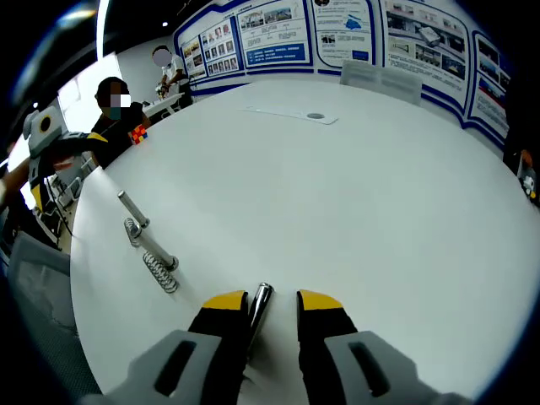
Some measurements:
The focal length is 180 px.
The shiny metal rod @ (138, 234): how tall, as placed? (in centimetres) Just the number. 5.7
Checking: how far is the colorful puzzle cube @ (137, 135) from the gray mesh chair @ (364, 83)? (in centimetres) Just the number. 101.3
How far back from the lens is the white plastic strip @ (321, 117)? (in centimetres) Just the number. 34.5
